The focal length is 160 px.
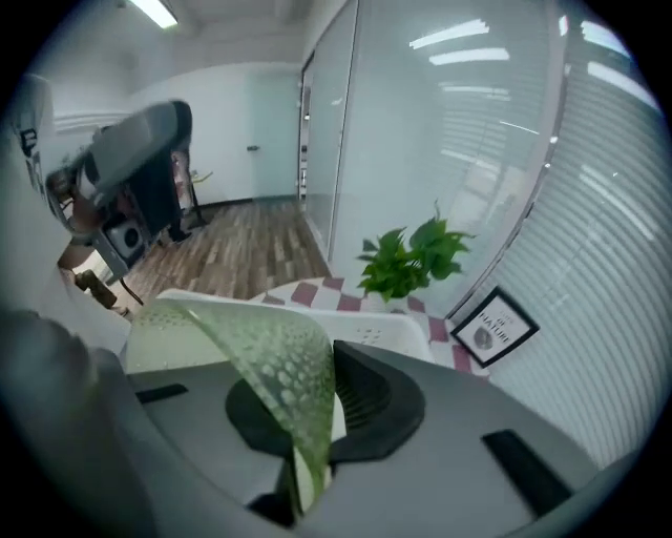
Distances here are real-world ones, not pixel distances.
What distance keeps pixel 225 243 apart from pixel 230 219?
29.48 inches

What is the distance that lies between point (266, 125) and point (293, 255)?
2486 millimetres

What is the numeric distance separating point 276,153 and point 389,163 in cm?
280.1

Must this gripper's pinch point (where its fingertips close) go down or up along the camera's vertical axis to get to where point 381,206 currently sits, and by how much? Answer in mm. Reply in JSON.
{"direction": "up", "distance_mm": 354}

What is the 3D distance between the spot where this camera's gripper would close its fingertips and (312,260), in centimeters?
166.7

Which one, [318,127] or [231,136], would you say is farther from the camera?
[231,136]

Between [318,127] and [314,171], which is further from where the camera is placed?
[314,171]

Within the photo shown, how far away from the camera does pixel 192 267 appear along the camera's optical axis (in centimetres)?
143.0

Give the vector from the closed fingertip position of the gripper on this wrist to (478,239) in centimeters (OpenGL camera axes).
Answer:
(41.3, 13.0, -25.4)

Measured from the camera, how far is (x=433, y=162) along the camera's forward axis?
439mm

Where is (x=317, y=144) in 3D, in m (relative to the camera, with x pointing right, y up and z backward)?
(-0.192, 1.270, -1.413)

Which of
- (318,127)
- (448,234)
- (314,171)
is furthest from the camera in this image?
(314,171)

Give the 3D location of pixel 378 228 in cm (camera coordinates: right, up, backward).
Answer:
(22.5, 20.0, -81.4)

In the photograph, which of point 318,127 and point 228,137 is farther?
point 228,137

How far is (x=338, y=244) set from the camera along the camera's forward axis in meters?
1.390

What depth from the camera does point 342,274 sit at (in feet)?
4.578

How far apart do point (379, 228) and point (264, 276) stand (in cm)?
119.9

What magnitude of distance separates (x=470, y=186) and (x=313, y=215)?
6.071 ft

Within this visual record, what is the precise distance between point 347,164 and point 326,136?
0.532m

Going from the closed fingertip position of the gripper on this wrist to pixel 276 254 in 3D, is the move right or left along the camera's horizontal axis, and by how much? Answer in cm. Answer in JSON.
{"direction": "left", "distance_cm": 67.3}

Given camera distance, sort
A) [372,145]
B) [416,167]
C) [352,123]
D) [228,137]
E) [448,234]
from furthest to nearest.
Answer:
[228,137] > [352,123] > [372,145] > [416,167] > [448,234]

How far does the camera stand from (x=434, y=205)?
19.00 inches

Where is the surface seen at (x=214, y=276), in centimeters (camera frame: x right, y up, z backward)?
(-123.9, -11.0, -138.8)

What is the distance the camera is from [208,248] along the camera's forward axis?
169.8 centimetres

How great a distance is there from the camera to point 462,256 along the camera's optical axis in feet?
1.373

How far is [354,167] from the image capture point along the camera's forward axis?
3.011ft

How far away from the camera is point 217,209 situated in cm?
256.3
